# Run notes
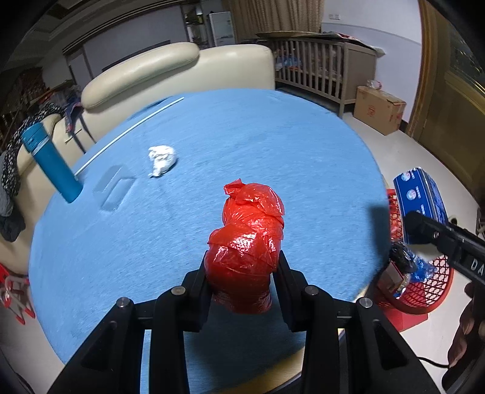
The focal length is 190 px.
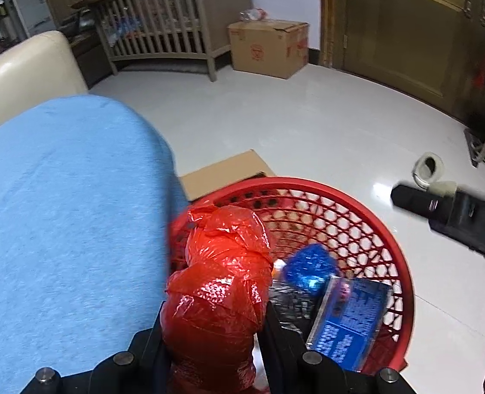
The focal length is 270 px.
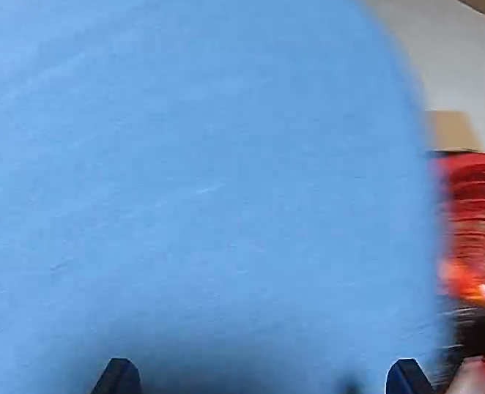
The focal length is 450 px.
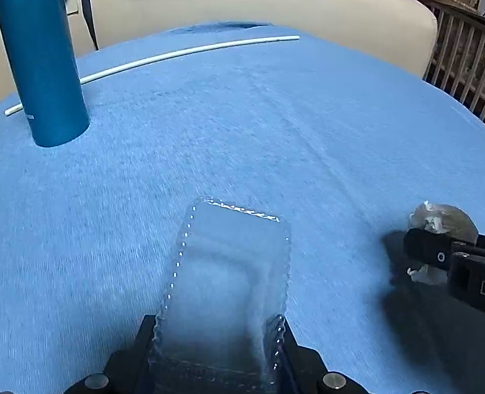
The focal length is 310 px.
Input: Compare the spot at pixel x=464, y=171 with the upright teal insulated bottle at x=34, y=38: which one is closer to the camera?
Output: the upright teal insulated bottle at x=34, y=38
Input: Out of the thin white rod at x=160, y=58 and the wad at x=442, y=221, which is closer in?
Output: the wad
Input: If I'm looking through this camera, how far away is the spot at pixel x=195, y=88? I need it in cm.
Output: 35.9 centimetres
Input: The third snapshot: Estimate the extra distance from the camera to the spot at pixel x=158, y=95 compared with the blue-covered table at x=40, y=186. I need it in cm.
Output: 3.8 centimetres
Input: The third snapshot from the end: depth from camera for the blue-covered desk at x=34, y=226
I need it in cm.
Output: 20.1 centimetres
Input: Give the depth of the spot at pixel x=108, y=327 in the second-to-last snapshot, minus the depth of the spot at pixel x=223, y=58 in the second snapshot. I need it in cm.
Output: -175.7 centimetres
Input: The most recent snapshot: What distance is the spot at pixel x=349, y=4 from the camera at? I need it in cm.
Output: 60.7 centimetres
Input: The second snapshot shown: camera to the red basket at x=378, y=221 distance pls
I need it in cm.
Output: 24.0 centimetres
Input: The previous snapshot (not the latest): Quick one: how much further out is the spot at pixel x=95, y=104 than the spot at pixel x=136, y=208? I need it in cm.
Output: 4.8 centimetres
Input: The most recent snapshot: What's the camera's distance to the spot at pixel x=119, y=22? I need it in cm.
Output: 54.5 centimetres
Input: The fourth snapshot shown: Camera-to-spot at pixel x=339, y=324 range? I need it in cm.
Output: 15.9 centimetres
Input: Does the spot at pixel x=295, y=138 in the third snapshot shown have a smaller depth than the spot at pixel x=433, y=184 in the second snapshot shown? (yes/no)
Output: yes
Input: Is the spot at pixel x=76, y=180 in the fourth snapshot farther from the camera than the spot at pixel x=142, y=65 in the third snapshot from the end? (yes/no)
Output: no
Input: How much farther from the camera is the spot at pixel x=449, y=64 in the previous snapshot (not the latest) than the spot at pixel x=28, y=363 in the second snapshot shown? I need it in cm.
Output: 120.5 centimetres
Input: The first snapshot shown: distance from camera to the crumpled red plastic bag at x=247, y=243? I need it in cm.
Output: 8.9 centimetres
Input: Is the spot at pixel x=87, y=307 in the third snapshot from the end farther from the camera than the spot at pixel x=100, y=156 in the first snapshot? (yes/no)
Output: no
